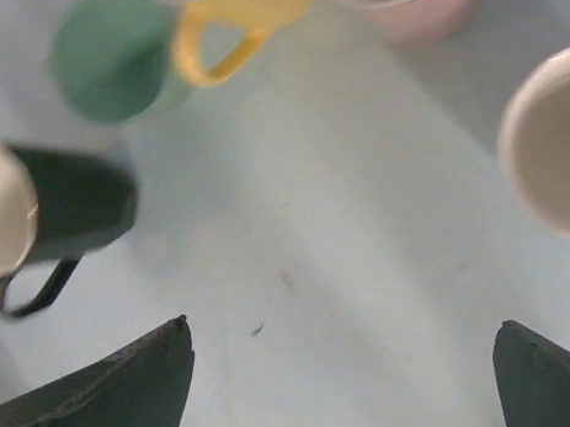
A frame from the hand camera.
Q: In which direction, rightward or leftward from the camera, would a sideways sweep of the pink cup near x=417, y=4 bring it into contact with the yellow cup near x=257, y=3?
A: leftward
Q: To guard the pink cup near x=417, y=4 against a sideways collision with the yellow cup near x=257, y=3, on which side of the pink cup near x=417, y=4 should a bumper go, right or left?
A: left
